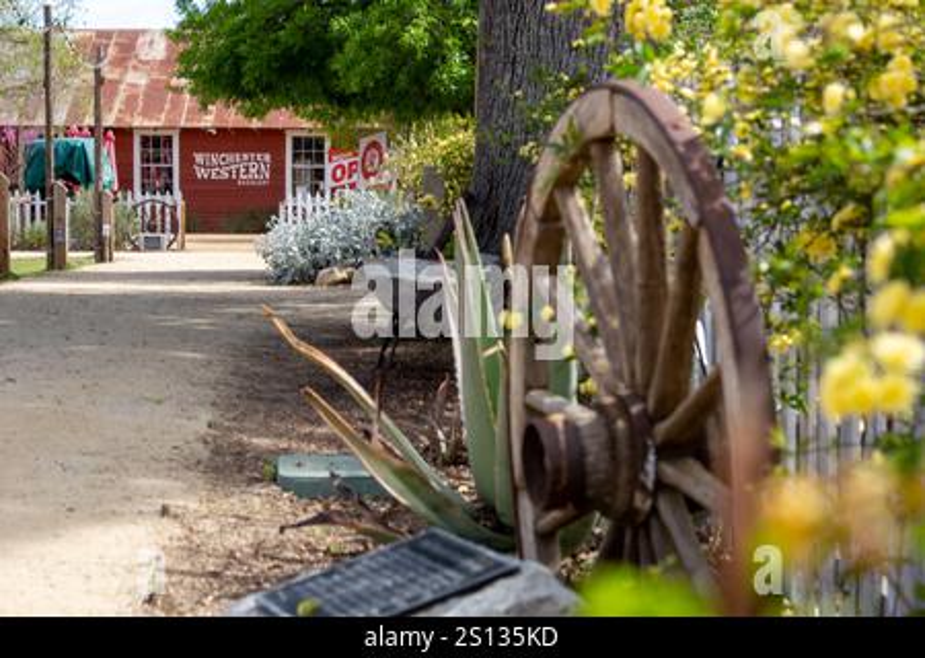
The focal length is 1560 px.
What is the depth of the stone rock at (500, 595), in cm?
304.9
